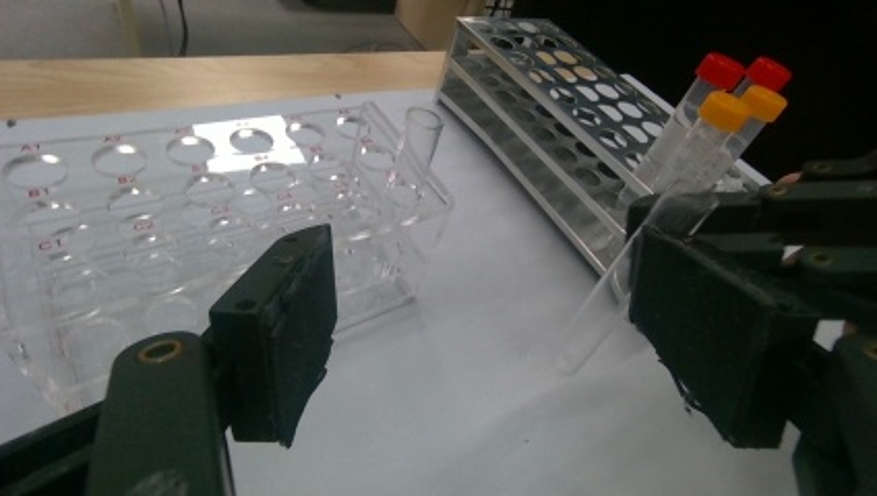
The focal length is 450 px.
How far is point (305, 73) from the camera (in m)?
0.409
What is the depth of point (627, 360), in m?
0.259
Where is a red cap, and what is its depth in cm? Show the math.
Position in the image: (720, 71)
Edge pixels: (702, 62), (737, 79)
Span in pixels = sqrt((737 - 702)^2 + (79 - 62)^2) = 39 px
Physical span ≈ 2.0 cm
Distance = focal length * physical span / span in pixels = 450 * 2.0 / 39 = 23.1 cm
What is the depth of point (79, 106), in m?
0.305
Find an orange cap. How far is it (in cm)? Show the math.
Position in the image: (727, 112)
Edge pixels: (705, 101), (744, 121)
Span in pixels = sqrt((744 - 705)^2 + (121 - 101)^2) = 44 px
Physical span ≈ 2.0 cm
Distance = focal length * physical span / span in pixels = 450 * 2.0 / 44 = 20.5 cm
